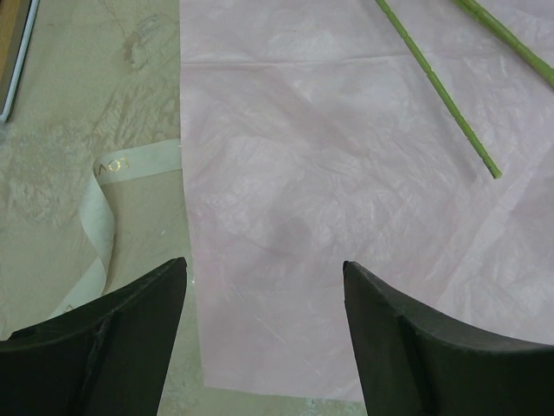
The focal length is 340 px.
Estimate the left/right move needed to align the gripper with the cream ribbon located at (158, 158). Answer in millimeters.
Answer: left: 93 mm
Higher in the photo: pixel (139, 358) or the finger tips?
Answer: the finger tips
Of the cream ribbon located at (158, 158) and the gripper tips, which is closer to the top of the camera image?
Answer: the cream ribbon located at (158, 158)
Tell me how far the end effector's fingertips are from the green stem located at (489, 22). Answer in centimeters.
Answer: 25 cm
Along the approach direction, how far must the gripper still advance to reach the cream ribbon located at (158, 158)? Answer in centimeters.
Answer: 14 cm
